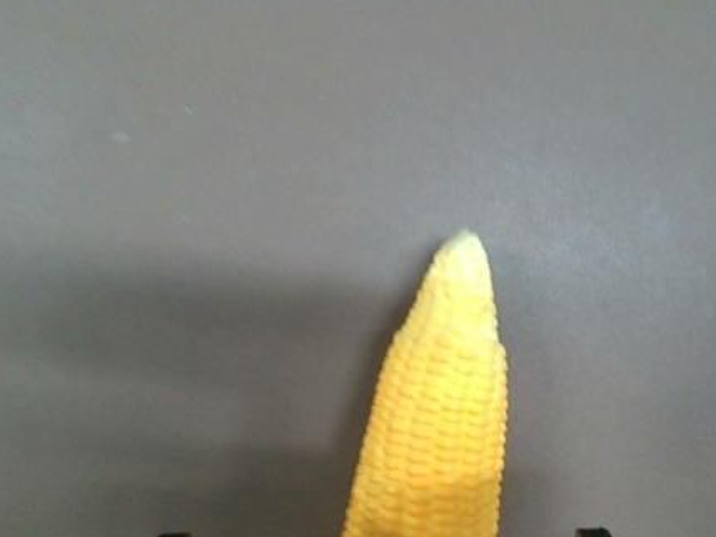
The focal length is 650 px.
What depth would a depth sensor at the camera report for the corn at (431, 452)?
About 7 inches.

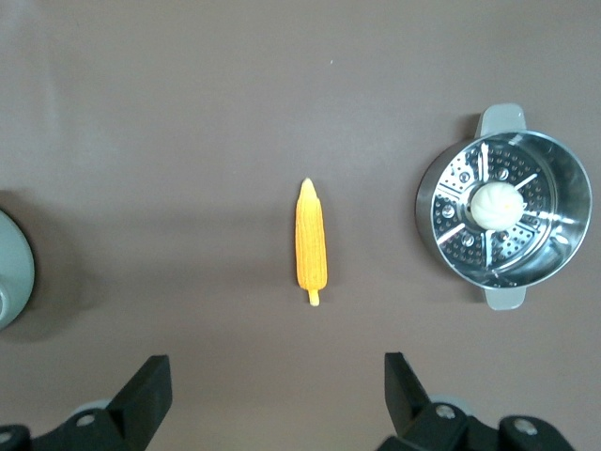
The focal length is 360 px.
What depth would a depth sensor at the camera report for the corn at (312, 248)?
About 23 inches.

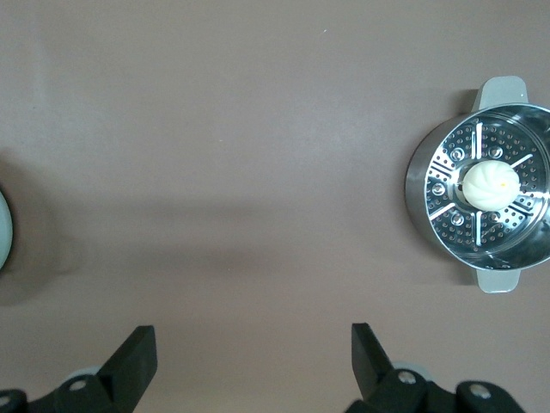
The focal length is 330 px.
What depth would a depth sensor at the camera report for the spot at pixel (372, 253)?
About 22 inches.

